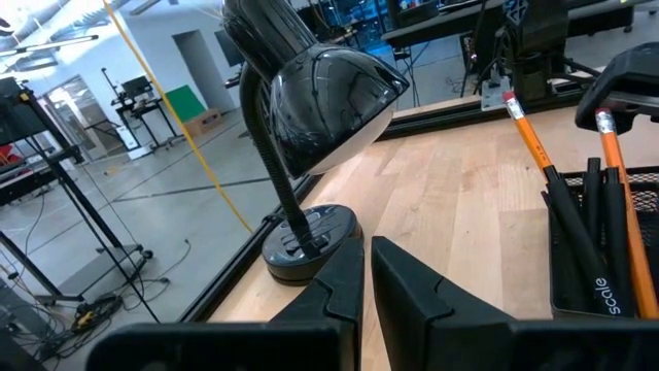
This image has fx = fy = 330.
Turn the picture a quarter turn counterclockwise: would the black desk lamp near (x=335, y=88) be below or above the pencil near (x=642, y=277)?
below

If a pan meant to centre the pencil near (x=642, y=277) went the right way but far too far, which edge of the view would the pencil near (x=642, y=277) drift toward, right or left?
left

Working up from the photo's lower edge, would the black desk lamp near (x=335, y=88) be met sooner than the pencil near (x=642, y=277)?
no

